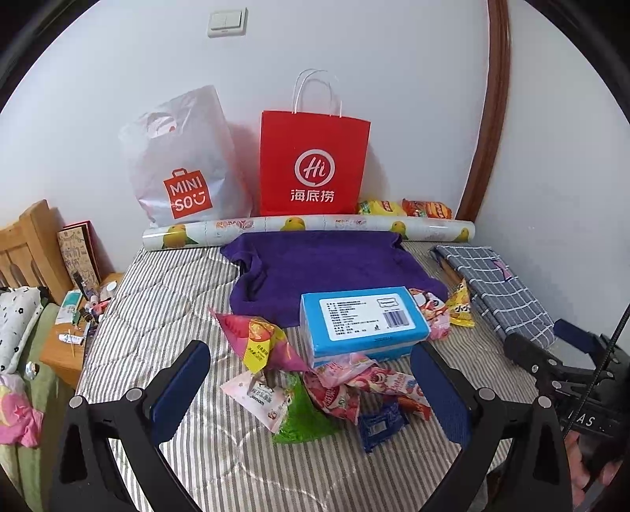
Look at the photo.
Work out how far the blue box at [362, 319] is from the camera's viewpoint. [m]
about 0.287 m

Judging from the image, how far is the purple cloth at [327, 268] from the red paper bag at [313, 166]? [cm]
about 21.9 cm

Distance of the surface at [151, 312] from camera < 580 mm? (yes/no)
yes

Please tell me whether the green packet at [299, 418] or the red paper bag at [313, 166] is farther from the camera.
the red paper bag

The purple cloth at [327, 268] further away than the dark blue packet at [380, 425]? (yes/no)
yes

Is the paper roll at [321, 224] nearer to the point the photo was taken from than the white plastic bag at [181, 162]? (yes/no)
no

